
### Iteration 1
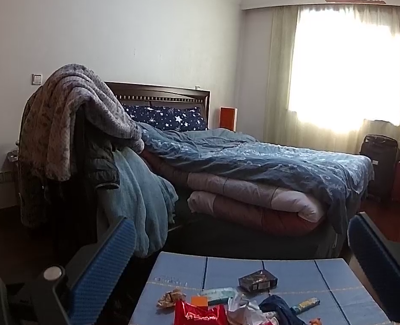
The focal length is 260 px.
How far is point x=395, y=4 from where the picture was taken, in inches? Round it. 83 inches.
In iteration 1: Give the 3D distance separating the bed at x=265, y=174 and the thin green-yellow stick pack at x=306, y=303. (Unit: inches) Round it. 20 inches.

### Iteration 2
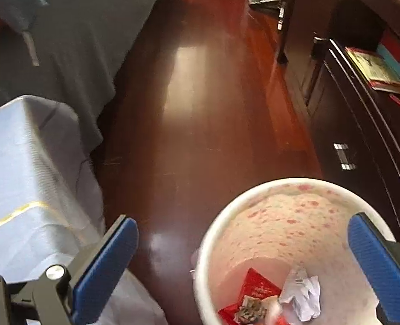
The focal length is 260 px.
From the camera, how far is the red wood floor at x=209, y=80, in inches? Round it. 43 inches.
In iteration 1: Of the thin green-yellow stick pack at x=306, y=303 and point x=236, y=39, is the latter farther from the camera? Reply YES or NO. YES.

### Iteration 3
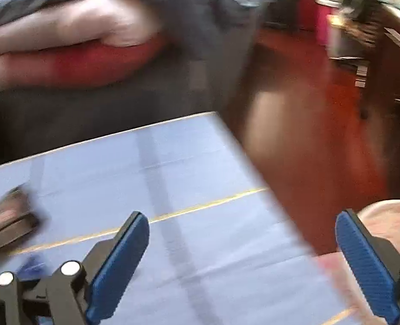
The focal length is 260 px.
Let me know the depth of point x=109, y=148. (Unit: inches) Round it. 13 inches.
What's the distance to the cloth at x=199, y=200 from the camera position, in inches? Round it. 11 inches.
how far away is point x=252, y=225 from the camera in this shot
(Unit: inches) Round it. 10 inches.
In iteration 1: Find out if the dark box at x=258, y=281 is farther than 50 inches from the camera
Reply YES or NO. NO.
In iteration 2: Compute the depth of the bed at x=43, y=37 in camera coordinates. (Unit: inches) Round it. 15 inches.
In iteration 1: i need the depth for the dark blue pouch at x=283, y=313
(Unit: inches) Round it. 19 inches.
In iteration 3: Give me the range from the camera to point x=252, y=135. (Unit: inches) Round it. 44 inches.
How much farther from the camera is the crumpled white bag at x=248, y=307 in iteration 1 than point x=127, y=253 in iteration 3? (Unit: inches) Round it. 15 inches.
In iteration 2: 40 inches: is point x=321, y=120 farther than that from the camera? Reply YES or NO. NO.
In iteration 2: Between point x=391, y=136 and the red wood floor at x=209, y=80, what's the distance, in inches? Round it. 32 inches.
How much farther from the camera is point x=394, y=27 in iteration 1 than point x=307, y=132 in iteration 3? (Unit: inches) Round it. 45 inches.
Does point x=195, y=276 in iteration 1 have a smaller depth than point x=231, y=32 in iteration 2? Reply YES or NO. YES.
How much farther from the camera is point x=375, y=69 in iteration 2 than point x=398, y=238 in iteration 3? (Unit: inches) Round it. 6 inches.
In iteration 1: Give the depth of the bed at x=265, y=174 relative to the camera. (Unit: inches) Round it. 37 inches.
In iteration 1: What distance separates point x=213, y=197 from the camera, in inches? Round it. 42 inches.
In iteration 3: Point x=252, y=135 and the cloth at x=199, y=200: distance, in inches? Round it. 35 inches.
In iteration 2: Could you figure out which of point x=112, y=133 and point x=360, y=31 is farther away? Point x=112, y=133.
